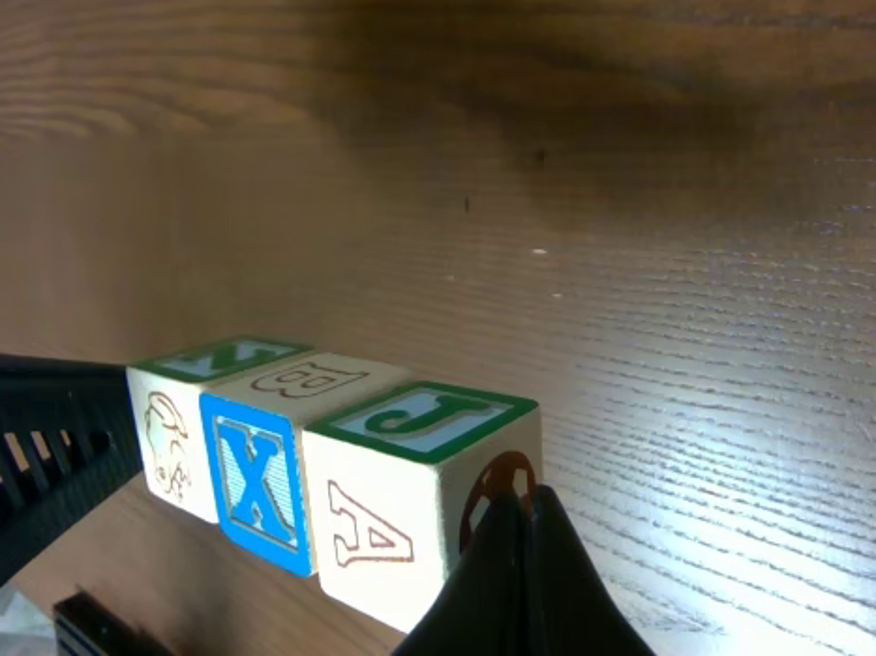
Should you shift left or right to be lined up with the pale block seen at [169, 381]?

left

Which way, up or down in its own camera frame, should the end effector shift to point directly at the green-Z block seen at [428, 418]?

up

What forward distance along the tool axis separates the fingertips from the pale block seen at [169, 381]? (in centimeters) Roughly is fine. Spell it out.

three centimetres

